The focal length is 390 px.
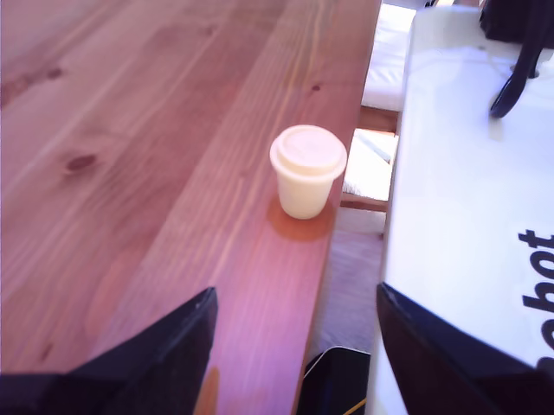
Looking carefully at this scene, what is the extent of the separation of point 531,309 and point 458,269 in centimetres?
3.3

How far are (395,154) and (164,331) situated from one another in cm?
18.7

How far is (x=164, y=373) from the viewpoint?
8.7 cm

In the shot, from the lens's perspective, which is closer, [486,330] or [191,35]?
[486,330]

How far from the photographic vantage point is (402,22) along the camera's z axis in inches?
34.69

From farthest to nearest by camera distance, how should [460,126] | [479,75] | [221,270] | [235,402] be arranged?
[479,75] → [460,126] → [221,270] → [235,402]

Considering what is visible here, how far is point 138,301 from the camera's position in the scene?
0.577 feet

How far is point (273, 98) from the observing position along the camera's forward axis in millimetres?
273

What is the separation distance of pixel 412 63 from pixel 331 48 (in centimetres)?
6.6

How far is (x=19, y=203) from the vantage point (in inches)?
8.14

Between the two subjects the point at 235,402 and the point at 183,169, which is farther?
the point at 183,169

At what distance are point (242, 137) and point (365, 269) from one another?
2.597 feet

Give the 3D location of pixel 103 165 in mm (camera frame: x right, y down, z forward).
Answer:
(-102, -26, 227)

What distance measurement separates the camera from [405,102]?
26.4 cm

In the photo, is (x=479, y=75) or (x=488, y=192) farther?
(x=479, y=75)

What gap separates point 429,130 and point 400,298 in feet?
0.524

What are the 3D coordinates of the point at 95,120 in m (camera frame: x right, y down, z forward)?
(-0.117, -0.058, 0.251)

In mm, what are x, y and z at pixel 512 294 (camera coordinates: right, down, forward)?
(103, 37, 175)

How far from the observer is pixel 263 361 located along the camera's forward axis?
0.530 ft

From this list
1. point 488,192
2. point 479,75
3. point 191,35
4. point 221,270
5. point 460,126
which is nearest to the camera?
point 221,270

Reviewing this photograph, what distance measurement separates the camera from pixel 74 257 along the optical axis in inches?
7.41

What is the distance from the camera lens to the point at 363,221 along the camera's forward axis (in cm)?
107.4

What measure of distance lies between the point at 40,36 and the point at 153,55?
97mm
